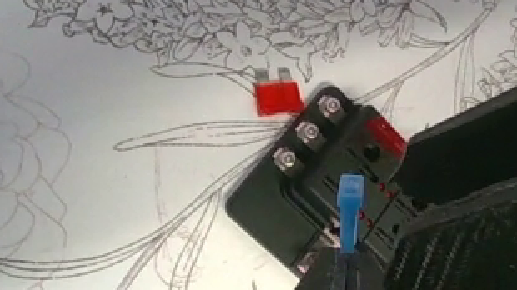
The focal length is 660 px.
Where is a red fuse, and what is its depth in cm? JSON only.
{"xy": [277, 95], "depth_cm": 26.3}
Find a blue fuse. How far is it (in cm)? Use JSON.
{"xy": [351, 184], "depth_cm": 14.2}
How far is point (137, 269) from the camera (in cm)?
23.3
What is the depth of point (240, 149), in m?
0.256
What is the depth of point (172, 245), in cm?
24.0
